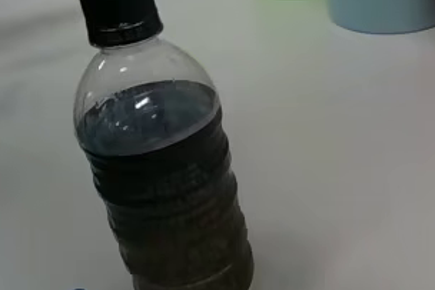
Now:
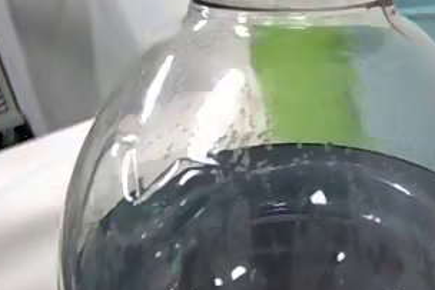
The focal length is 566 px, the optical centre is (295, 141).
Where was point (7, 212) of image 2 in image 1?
[15, 12]
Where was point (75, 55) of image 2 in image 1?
out of view
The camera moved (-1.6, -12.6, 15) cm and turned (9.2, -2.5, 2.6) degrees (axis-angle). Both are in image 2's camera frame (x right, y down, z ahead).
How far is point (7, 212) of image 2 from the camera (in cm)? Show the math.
Same point in image 1: (15, 12)
Lens distortion: small
With the camera's turn undone = (15, 12) rotated by (-9.2, 2.5, -2.6) degrees = (47, 118)
Disparity in y = 118 - 212 = -94 px
Pixels from centre = 118 - 141 = -23 px
Depth = (focal length * move down - pixels from centre * move ahead) / disparity = (566 * (-12.6) - (-23) * 15) / (-94) = (-7131.6 - (-345)) / (-94) = -6786.6 / (-94) = 72.2 cm
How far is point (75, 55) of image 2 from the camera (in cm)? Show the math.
Same point in image 1: out of view, so can't triangulate
Depth ~ 179.2 cm
